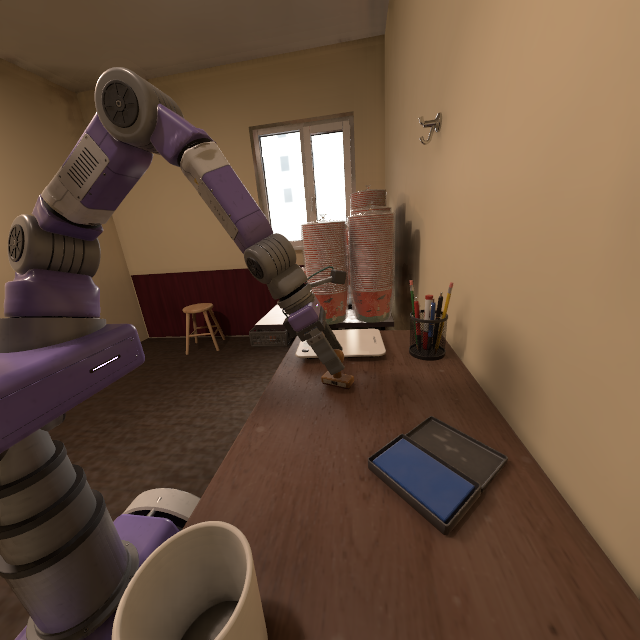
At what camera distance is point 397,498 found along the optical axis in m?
0.314

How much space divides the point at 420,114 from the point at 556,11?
778 millimetres

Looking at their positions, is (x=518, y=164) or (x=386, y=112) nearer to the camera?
(x=518, y=164)

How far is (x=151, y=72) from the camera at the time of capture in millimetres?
2345

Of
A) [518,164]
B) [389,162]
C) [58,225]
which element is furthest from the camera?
[389,162]

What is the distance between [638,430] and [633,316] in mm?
92

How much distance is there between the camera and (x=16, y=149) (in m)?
2.108

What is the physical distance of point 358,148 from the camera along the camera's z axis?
2.377m

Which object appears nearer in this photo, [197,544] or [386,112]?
[197,544]

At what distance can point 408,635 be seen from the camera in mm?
209

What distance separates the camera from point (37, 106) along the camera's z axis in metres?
2.253

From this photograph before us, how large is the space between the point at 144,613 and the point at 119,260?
3589mm

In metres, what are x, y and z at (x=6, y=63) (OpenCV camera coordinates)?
(-2.385, -1.951, 2.061)

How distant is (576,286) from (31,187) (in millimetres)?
3397

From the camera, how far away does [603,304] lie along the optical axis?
0.813 ft

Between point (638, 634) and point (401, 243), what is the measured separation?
148.0 cm

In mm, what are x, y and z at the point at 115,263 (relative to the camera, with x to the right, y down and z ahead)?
(-2209, -610, 2927)

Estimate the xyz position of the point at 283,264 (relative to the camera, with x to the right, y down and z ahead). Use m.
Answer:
(-0.062, -0.095, 0.464)

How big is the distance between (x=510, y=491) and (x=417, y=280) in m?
0.875

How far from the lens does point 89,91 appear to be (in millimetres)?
2540

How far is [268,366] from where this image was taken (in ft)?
7.807

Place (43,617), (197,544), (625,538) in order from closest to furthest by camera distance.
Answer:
(197,544), (625,538), (43,617)

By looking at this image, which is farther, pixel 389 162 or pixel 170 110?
pixel 389 162
